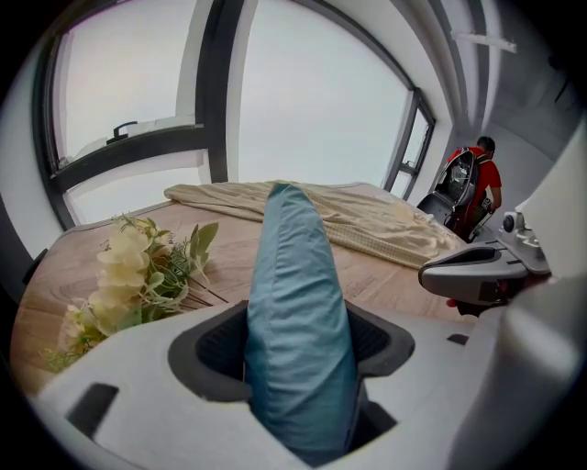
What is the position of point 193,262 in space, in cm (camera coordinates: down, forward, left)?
(3.3, 13.6, 11.3)

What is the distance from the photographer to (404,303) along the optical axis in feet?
0.496

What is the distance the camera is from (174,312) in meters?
0.096

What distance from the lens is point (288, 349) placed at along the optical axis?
0.067 meters

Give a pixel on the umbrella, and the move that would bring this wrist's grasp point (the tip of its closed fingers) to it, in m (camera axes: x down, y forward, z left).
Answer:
(296,274), offset (-0.025, -0.018, 0.005)

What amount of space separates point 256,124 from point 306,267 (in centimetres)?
74.9

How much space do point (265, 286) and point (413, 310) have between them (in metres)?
0.205

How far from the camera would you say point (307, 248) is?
0.338ft

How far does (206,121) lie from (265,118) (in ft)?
0.952

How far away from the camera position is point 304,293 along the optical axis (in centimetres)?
8.4

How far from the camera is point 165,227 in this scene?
8.29 inches

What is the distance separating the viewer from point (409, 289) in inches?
6.69

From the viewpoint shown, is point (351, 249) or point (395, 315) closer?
point (395, 315)

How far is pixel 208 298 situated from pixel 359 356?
5.90 inches

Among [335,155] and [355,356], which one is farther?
[335,155]

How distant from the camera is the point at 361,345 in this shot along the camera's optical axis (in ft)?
0.234

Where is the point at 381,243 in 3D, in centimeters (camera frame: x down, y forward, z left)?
(1.8, 23.0, -16.2)

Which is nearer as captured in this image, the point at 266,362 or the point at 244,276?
the point at 266,362
